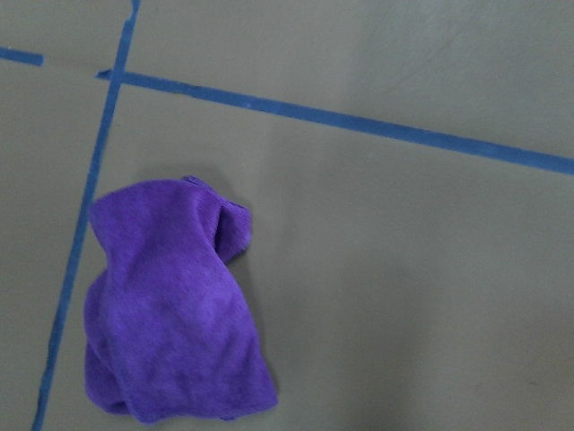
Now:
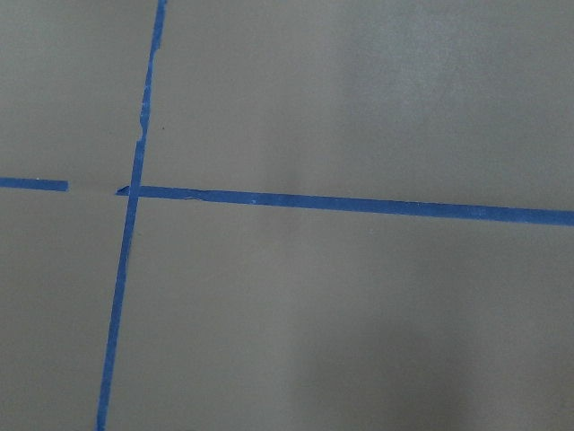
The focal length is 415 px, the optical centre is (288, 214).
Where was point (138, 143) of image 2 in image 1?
[126, 23]
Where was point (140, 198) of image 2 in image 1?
[122, 85]
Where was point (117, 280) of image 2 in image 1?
[89, 172]
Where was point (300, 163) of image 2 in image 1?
[305, 70]
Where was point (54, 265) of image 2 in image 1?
[20, 146]
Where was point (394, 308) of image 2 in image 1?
[381, 237]
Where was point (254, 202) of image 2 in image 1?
[249, 106]
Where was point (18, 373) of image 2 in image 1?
out of view
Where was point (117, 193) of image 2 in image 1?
[98, 76]
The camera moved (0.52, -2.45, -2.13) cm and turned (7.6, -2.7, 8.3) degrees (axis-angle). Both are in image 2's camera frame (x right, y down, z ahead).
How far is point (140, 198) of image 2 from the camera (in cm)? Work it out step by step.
In image 1: (122, 85)
Lens distortion: small
Corrected for the turn = (122, 85) rotated by (-7.6, 2.7, -8.3) degrees = (136, 167)
Parallax in y = 167 - 198 = -31 px
Pixels from centre = 167 - 214 = -47 px
Depth = (focal length · move down - pixels from centre · move ahead) / parallax = (415 · (-2.45) - (-47) · (-2.13)) / (-31) = (-1016.75 - 100.11) / (-31) = -1116.86 / (-31) = 36.0 cm
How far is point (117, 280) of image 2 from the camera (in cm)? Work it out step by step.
In image 1: (89, 172)
Lens distortion: small
Corrected for the turn = (89, 172) rotated by (-7.6, 2.7, -8.3) degrees = (113, 254)
Parallax in y = 254 - 280 = -26 px
Pixels from centre = 254 - 214 = 40 px
Depth = (focal length · move down - pixels from centre · move ahead) / parallax = (415 · (-2.45) - 40 · (-2.13)) / (-26) = (-1016.75 - (-85.2)) / (-26) = -931.55 / (-26) = 35.8 cm
